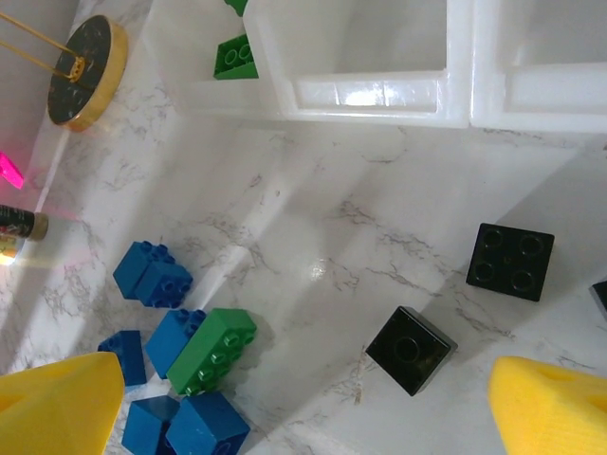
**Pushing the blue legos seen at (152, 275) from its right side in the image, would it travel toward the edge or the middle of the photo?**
the edge

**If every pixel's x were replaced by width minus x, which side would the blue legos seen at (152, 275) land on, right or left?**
right

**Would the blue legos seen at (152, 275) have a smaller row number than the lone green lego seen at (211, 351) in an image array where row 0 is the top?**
yes

